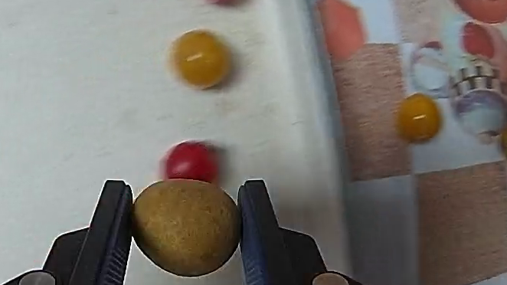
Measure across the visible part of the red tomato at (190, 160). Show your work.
Real size: about 1.9 cm
Endpoints: (165, 158), (217, 163)
Apparent size = sqrt((217 - 165)^2 + (163 - 158)^2) = 52 px
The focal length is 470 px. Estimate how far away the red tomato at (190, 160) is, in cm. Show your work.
Distance = focal length * real size / apparent size = 470 * 1.9 / 52 = 17.2 cm
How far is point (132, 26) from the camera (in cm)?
19.6
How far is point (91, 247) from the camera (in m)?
0.09
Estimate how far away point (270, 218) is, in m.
0.10
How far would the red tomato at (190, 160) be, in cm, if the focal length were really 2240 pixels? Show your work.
Distance = focal length * real size / apparent size = 2240 * 1.9 / 52 = 81.8 cm
